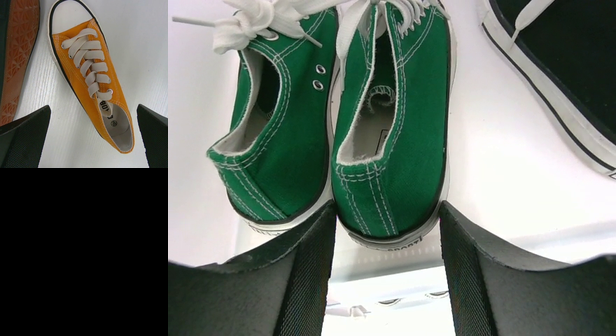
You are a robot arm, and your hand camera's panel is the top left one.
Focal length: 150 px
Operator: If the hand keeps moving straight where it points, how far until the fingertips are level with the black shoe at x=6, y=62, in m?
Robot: It's 0.051 m.
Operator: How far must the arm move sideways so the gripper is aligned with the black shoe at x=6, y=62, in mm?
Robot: 100 mm to the left, roughly.
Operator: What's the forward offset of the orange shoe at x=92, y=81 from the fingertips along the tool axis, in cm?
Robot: 5.4 cm.
